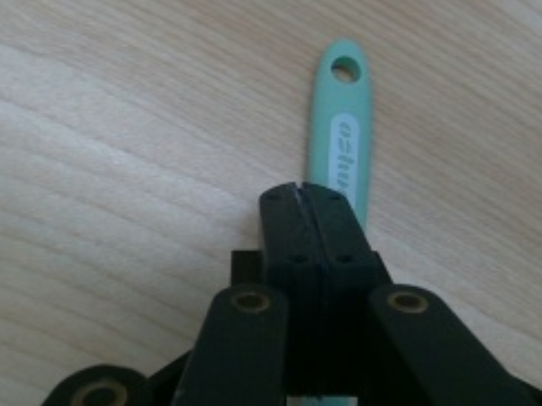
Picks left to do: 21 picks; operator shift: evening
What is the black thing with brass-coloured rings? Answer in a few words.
A gripper.
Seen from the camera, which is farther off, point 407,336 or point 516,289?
point 516,289
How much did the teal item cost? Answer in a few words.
Can't tell from the photo.
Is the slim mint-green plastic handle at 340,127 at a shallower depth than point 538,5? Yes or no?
yes
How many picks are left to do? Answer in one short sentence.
There are 21 picks left to do.
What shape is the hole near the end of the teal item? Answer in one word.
Round
